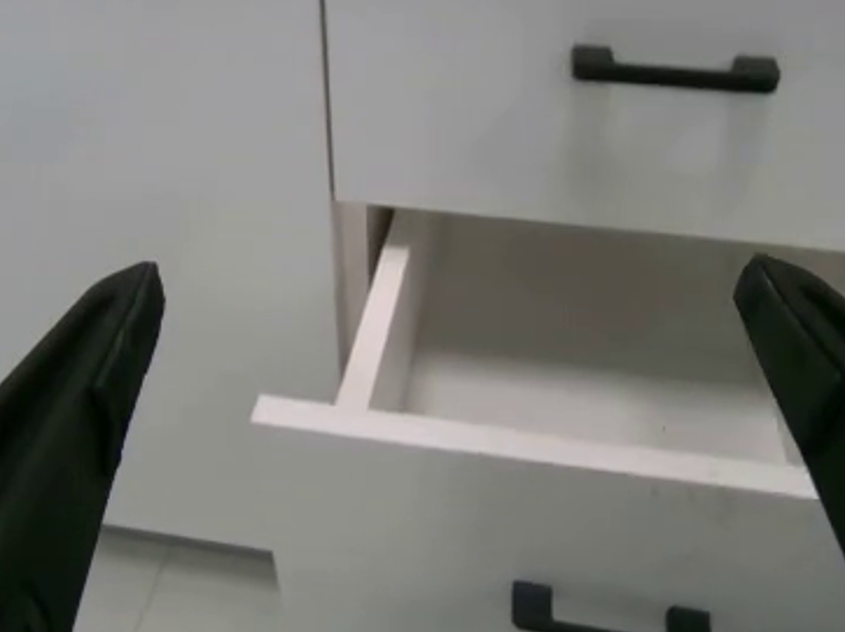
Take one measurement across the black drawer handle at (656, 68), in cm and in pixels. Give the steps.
Actual span ≈ 10.2 cm
Edges: (572, 63), (779, 76)
Apparent span = sqrt((779 - 572)^2 + (76 - 63)^2) = 207 px
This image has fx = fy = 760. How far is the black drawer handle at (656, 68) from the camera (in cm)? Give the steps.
Depth = focal length * actual span / apparent span = 760 * 10.2 / 207 = 37.4 cm
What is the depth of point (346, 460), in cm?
34.5
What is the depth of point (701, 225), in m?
0.451
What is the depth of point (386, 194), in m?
0.469
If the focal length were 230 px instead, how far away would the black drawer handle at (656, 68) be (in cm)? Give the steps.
Depth = focal length * actual span / apparent span = 230 * 10.2 / 207 = 11.3 cm
